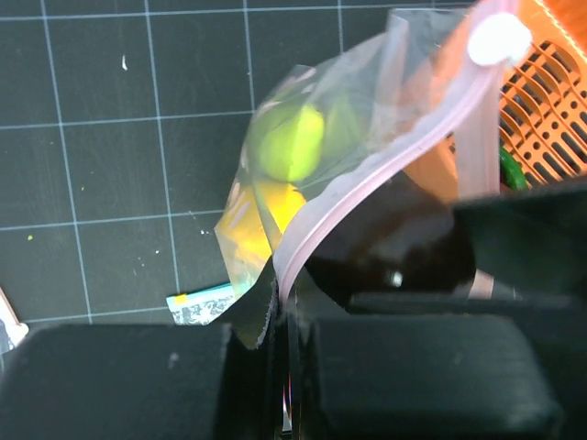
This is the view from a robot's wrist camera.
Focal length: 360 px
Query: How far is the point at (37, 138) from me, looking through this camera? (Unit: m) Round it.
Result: 0.38 m
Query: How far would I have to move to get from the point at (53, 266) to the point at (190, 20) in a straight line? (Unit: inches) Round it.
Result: 12 in
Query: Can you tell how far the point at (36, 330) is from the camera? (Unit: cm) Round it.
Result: 41 cm
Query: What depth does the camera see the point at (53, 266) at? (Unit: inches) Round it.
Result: 16 in
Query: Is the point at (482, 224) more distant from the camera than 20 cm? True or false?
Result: false
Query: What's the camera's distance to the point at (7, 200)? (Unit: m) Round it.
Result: 0.39 m
